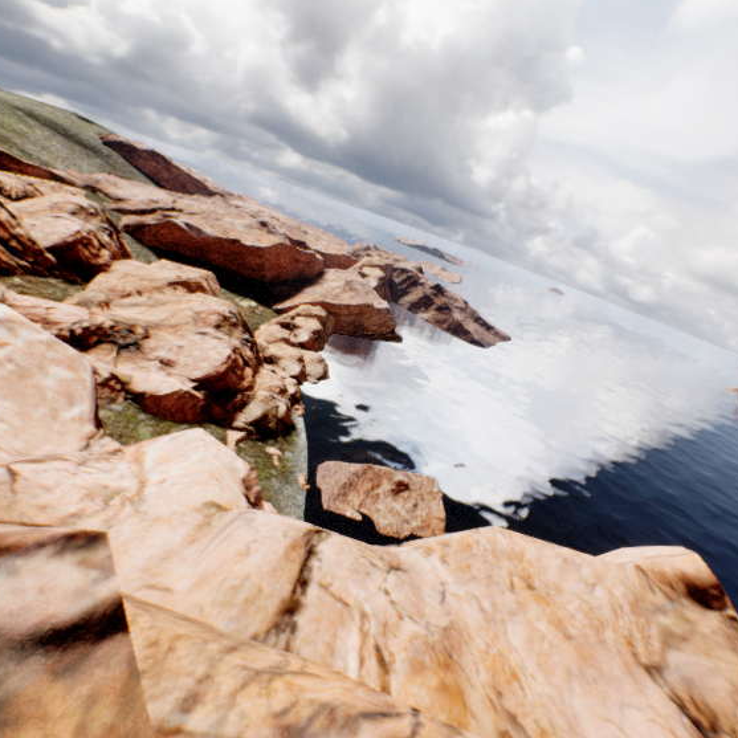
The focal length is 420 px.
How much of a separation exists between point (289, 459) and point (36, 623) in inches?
1600

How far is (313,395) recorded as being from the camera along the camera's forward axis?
190 feet

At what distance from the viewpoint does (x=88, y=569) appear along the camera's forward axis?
4.18m

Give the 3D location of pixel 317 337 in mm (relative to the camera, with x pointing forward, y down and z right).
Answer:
(70576, -5139, -8421)

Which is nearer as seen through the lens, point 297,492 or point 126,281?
point 297,492

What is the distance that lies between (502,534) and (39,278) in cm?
5213

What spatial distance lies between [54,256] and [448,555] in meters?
55.3

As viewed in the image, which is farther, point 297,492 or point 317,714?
point 297,492

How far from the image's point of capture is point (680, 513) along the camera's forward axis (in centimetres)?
6089

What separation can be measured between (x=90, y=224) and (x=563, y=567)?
2495 inches

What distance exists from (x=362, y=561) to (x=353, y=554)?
0.26m

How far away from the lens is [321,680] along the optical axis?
19.8 ft

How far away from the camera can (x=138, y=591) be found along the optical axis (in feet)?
26.7

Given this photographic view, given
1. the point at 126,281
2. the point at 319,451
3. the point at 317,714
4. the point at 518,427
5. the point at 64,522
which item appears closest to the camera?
the point at 317,714

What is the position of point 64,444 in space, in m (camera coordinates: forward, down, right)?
(13.22, 2.31, -9.19)

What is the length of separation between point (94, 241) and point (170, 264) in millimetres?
10303

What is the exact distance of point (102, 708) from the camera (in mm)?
3492

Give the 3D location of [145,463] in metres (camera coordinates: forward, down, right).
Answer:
(13.16, 2.88, -6.77)

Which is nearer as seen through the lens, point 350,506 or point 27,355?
point 27,355

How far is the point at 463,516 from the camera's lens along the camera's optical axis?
147 ft

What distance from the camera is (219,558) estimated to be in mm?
8577

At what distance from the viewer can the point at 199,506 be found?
11.4m

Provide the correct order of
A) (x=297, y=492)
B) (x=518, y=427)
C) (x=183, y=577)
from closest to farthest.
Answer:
(x=183, y=577)
(x=297, y=492)
(x=518, y=427)
